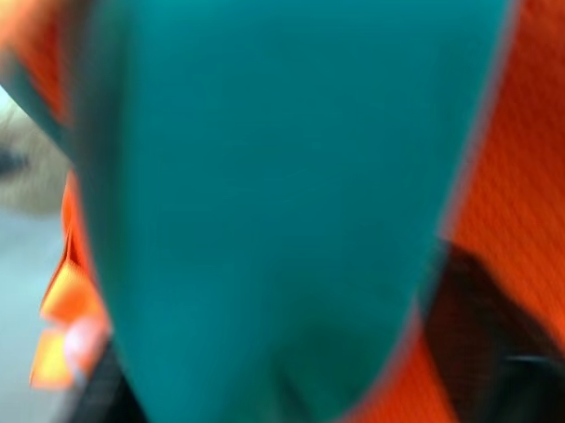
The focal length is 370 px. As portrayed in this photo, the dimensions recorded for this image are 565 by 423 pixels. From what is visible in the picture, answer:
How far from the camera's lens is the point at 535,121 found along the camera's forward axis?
0.07m

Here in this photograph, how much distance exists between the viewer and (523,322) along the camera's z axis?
62mm

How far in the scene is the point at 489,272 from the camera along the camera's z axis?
0.233ft

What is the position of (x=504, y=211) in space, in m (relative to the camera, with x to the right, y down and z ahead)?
(0.049, 0.000, 0.082)

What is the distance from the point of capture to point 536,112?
0.07 m

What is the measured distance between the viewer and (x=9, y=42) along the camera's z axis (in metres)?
0.07

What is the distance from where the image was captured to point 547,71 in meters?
0.07

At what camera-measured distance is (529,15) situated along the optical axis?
0.06 m

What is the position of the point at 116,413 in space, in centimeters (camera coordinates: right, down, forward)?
(-2.6, 3.1, 5.6)

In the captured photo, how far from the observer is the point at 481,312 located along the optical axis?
65 mm

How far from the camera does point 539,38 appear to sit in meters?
0.06
